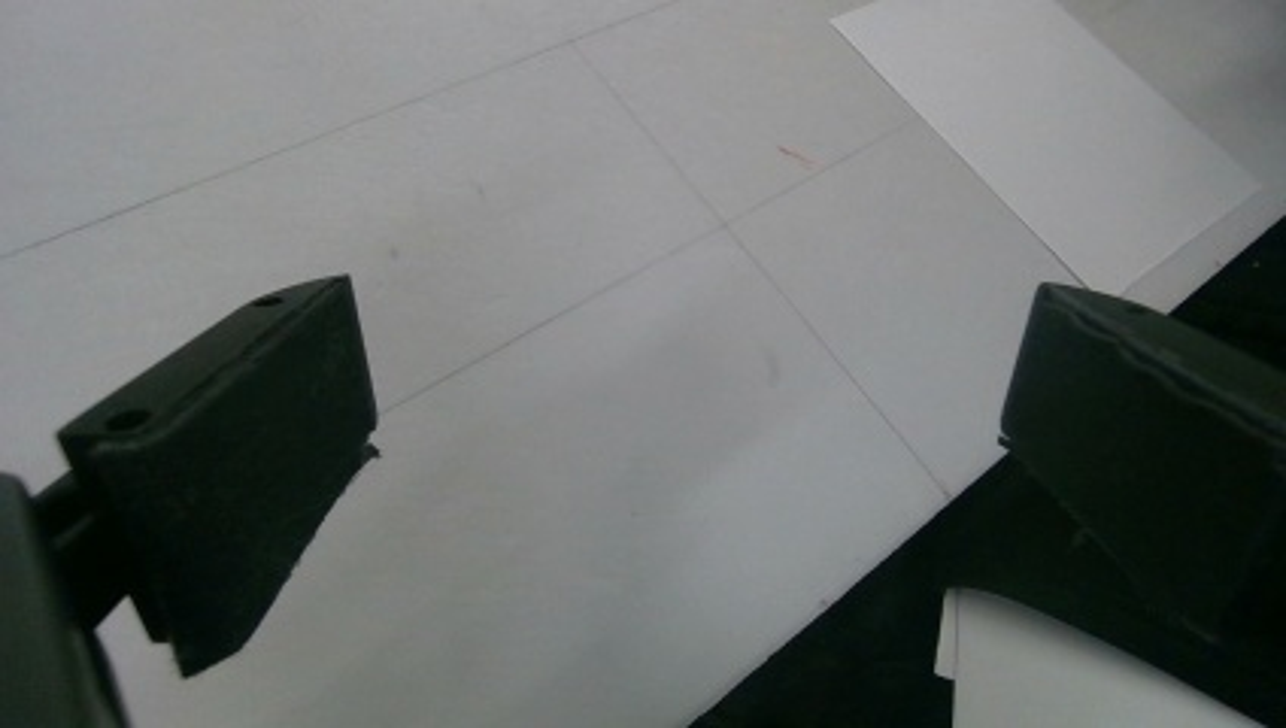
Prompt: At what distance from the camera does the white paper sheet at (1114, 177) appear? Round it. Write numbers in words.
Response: Ten inches

